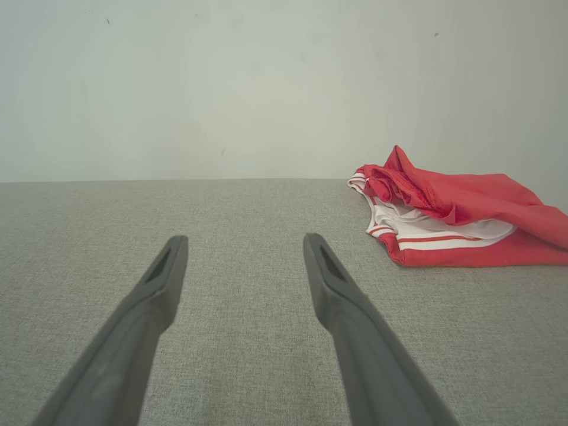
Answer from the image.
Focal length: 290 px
Which sits further from the lens, pixel (535, 168) or pixel (119, 67)? Format: JSON
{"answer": "pixel (535, 168)"}
Are the camera and pixel (469, 111) separated by more than 400 mm? Format: JSON
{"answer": true}
I'd like the distance from the camera to pixel (187, 31). Measure in millimetres. Roughly is fine. Format: JSON
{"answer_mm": 524}
Which has the lower depth value, pixel (409, 113) or pixel (373, 204)? Format: JSON
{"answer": "pixel (373, 204)"}
Is the gap between the camera and pixel (384, 78) smaller than 1000 mm? Format: JSON
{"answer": true}
